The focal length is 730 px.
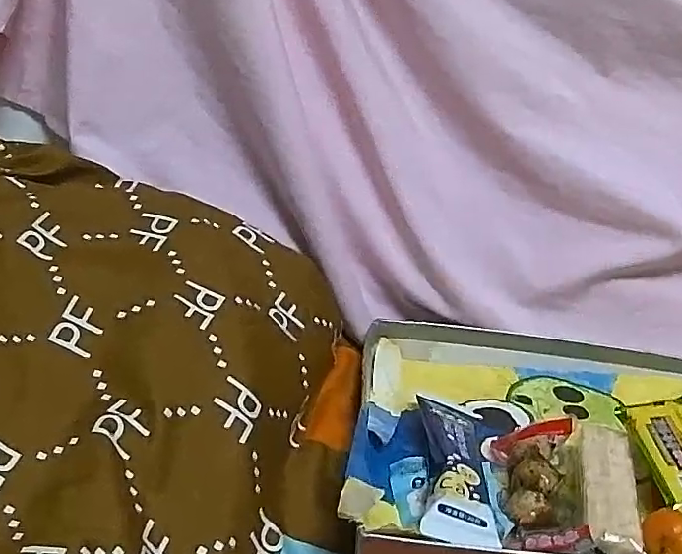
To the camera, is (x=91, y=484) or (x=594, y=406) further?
(x=594, y=406)

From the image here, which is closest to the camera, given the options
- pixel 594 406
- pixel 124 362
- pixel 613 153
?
pixel 124 362

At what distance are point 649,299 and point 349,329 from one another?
25.8 centimetres

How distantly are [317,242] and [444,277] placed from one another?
0.338 ft

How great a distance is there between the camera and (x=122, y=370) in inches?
15.23

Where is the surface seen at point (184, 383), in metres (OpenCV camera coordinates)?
(-0.084, 0.057, 0.389)

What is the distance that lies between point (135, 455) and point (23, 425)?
0.200 ft

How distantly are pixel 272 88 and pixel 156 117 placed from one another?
98 mm

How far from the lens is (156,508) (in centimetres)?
34.1

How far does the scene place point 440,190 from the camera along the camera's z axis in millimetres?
592

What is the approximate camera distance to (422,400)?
49.7 cm

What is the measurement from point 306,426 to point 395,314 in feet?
0.536

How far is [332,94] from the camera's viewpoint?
0.594m

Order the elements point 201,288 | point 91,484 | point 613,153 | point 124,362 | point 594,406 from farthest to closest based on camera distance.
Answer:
1. point 613,153
2. point 594,406
3. point 201,288
4. point 124,362
5. point 91,484

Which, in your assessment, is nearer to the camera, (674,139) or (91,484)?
(91,484)

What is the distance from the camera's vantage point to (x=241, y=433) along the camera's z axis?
0.385 m

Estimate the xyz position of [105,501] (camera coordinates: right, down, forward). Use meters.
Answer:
(-0.110, 0.103, 0.320)

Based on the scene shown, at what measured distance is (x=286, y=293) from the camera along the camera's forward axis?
19.58 inches

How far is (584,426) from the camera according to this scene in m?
0.466

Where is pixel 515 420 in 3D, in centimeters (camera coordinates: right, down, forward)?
(12.7, 9.9, 51.6)

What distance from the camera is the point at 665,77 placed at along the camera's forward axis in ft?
1.987

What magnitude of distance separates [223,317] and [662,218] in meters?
0.377

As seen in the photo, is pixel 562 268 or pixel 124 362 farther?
pixel 562 268
